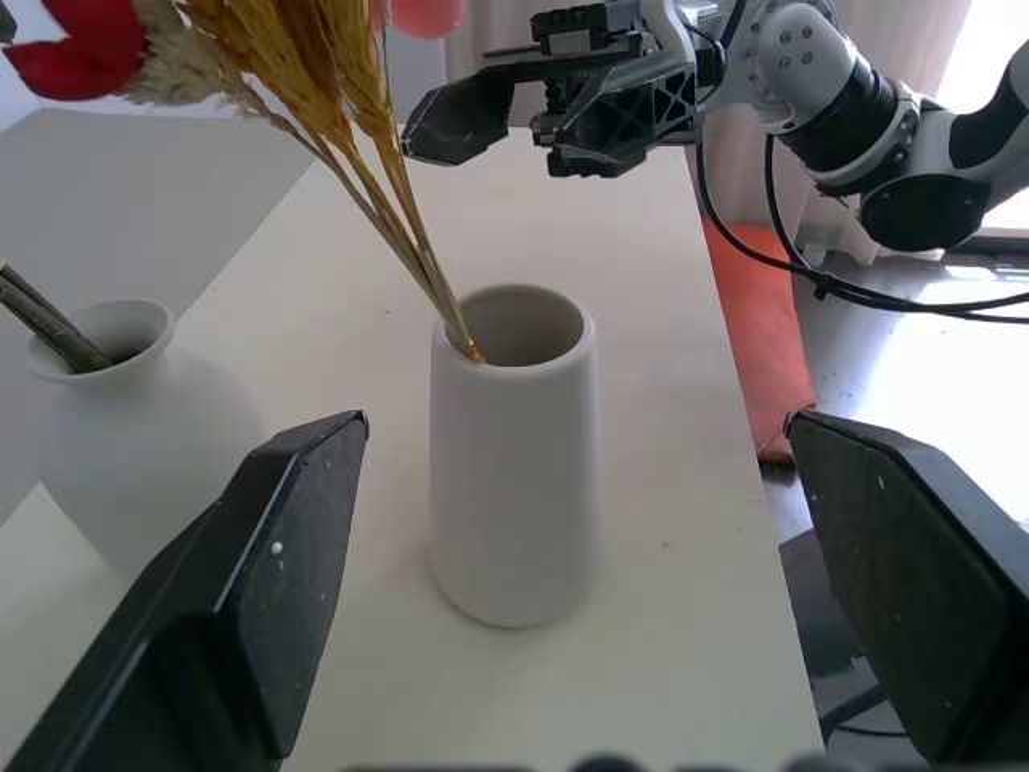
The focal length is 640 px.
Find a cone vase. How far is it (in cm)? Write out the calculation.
Pixel: (515, 467)
Endpoints: (430, 455), (598, 455)
Apparent size = 598 - 430 = 168 px
Real size ~ 6.4 cm
Depth = focal length * real size / apparent size = 640 * 6.4 / 168 = 24.4 cm
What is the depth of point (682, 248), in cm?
51.8
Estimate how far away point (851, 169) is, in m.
0.350
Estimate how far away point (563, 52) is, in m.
0.248
